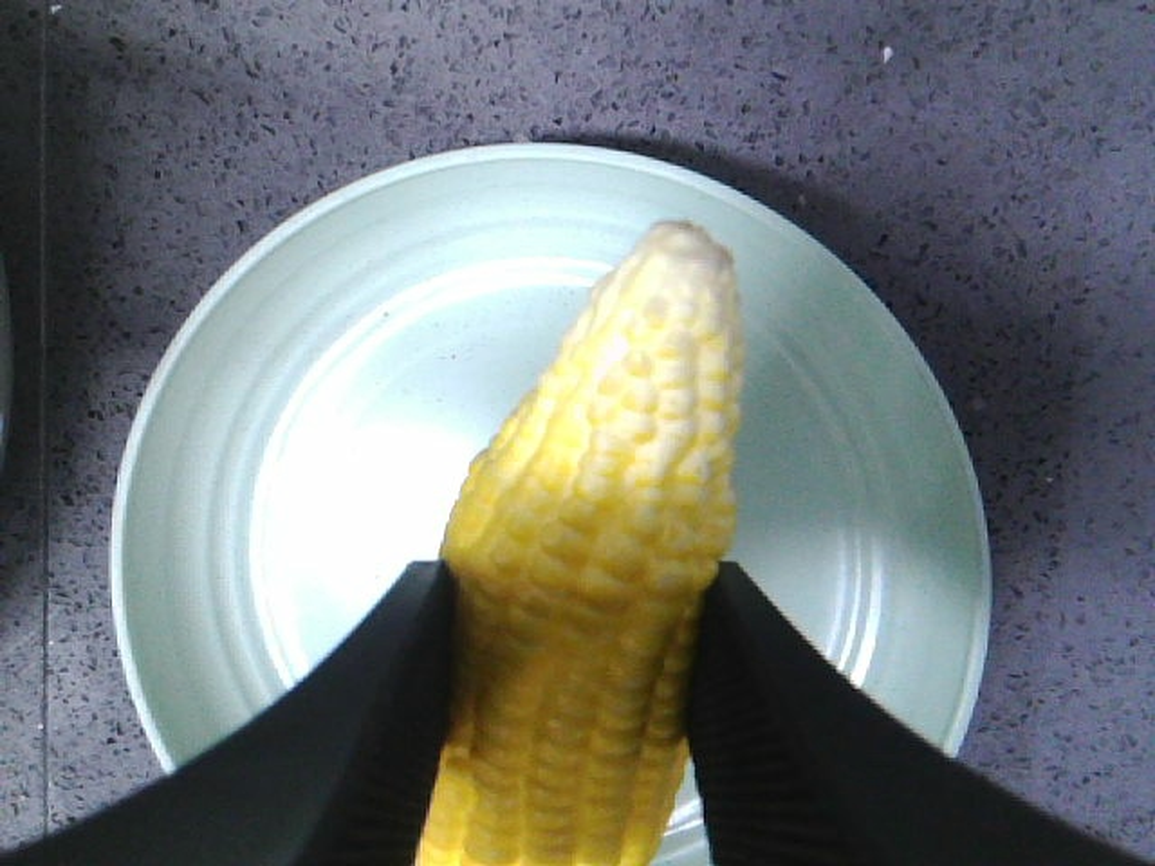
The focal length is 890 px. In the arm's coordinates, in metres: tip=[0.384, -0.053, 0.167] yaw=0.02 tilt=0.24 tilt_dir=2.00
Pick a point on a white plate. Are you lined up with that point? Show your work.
White plate: at (322, 401)
Spot straight below the gripper: (577, 628)
Gap right in the picture ≈ -0.072 m
Gap up in the picture ≈ 0.015 m
Picture right, in the arm's axes = (cos(yaw), sin(yaw)) = (cos(0.02), sin(0.02)) = (1.000, 0.020)
Picture up, in the arm's axes = (-sin(yaw), cos(yaw)) = (-0.020, 1.000)
Move = gap right · picture right + gap up · picture up = -0.072 · (1.000, 0.020) + 0.015 · (-0.020, 1.000) = (-0.072, 0.014) m
Target = tip + move = (0.384, -0.053) + (-0.072, 0.014) = (0.312, -0.039) m
Length of the move = √((-0.072)² + 0.014²) = 0.073 m
Lined up (within 0.02 m)? 0.073 ≥ 0.02, so no
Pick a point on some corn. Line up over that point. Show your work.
Corn: at (591, 531)
Spot straight below the gripper: (577, 628)
Gap right in the picture ≈ 0.001 m
Gap up in the picture ≈ 0.017 m
Picture right, in the arm's axes = (cos(yaw), sin(yaw)) = (cos(0.02), sin(0.02)) = (1.000, 0.020)
Picture up, in the arm's axes = (-sin(yaw), cos(yaw)) = (-0.020, 1.000)
Move = gap right · picture right + gap up · picture up = 0.001 · (1.000, 0.020) + 0.017 · (-0.020, 1.000) = (0.001, 0.017) m
Target = tip + move = (0.384, -0.053) + (0.001, 0.017) = (0.385, -0.036) m
Length of the move = √(0.001² + 0.017²) = 0.017 m
Lined up before the move (within 0.02 m)? 0.017 < 0.02, so yes
